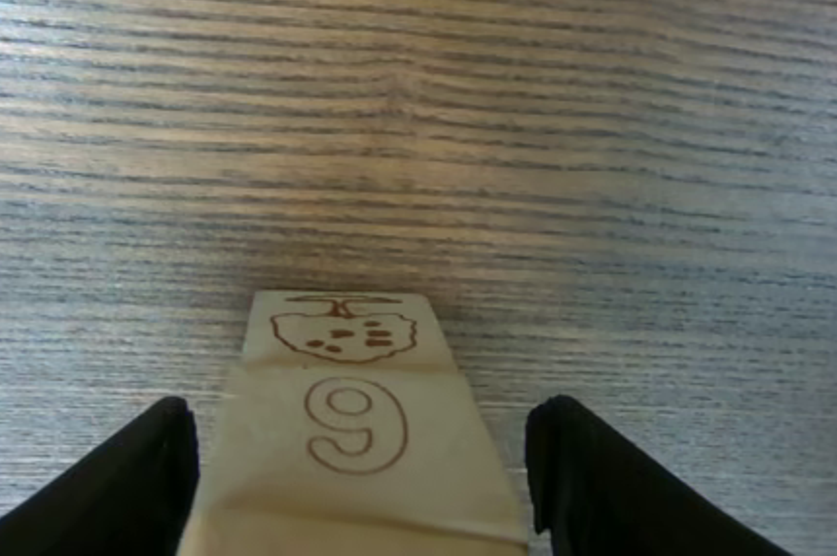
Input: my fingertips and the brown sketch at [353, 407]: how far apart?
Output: Straight-line range from the fingertips to the brown sketch at [353, 407]: 1.9 centimeters.
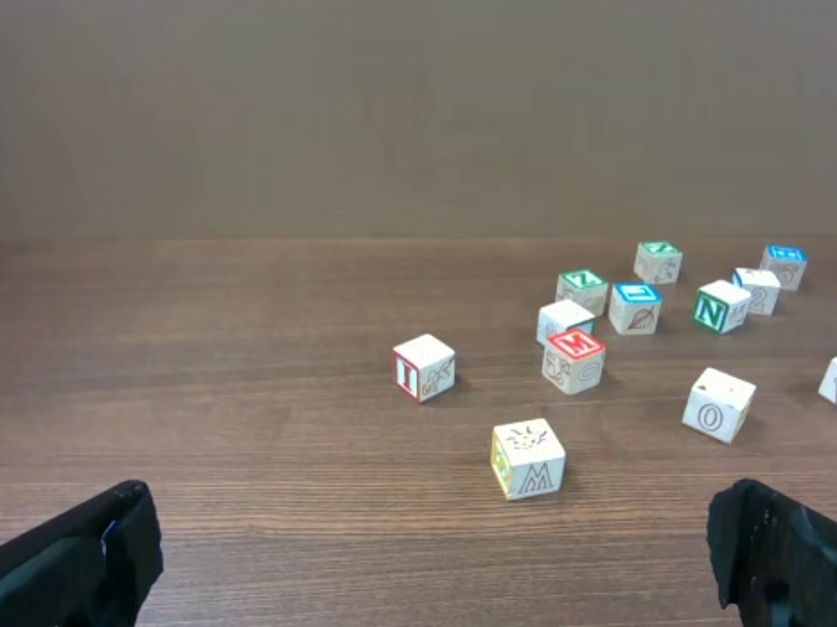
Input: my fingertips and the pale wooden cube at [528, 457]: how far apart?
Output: Straight-line range from the fingertips to the pale wooden cube at [528, 457]: 22.1 centimeters.
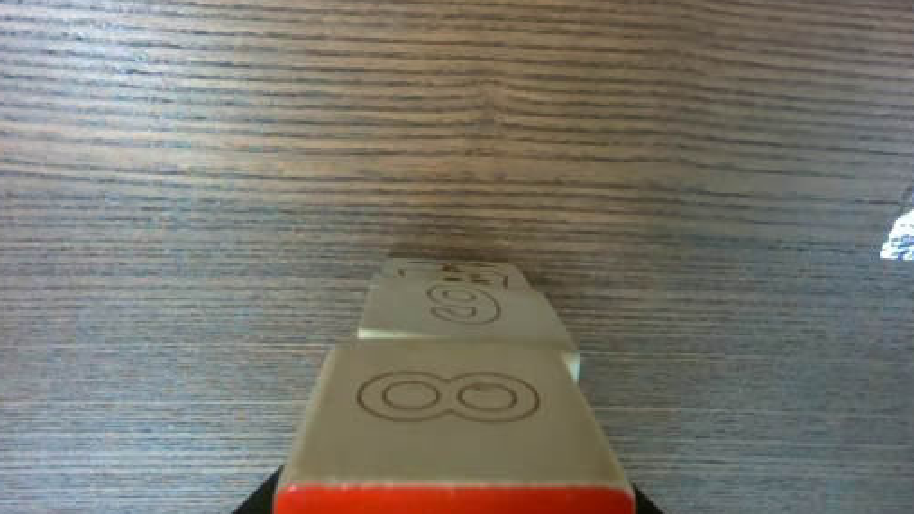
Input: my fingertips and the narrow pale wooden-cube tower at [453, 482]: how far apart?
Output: Straight-line range from the fingertips to the narrow pale wooden-cube tower at [453, 482]: 3.7 centimeters.
